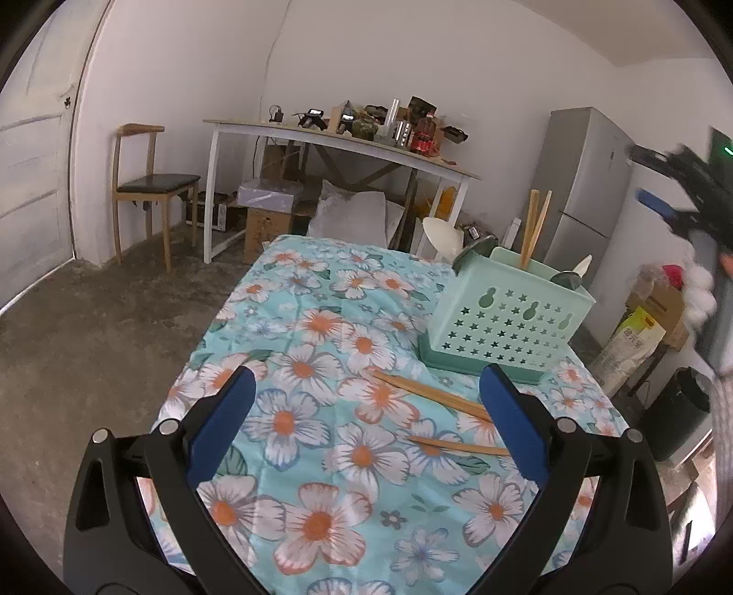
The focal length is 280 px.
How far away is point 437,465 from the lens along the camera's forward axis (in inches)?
7.39

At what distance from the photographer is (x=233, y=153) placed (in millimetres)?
1917

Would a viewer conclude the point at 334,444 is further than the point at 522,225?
No

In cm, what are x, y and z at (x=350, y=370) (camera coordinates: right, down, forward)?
(-1.7, 7.3, 25.4)

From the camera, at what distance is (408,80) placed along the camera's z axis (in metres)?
1.775

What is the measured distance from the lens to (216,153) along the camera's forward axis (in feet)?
3.401

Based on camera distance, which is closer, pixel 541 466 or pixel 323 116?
pixel 541 466

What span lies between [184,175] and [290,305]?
1.373 metres

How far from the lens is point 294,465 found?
0.162m

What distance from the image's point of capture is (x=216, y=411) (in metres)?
0.074

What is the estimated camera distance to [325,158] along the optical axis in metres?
1.898

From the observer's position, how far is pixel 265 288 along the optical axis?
35.3 cm

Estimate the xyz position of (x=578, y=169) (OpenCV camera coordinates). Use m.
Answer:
(1.475, -0.853, 1.427)

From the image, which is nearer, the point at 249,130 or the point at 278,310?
the point at 278,310

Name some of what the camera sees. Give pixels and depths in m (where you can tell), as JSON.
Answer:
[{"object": "grey fridge", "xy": [582, 192], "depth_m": 1.496}, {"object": "floral tablecloth", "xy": [320, 347], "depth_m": 0.261}, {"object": "wooden chair", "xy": [151, 182], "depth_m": 0.967}, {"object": "black bin", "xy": [677, 412]}, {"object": "white ladle", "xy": [439, 233], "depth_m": 0.290}, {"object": "mint-green utensil basket", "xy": [509, 330], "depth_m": 0.282}]

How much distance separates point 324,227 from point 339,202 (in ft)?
0.516

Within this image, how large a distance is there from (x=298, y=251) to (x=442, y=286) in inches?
9.95

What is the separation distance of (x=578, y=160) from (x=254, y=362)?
2.213m
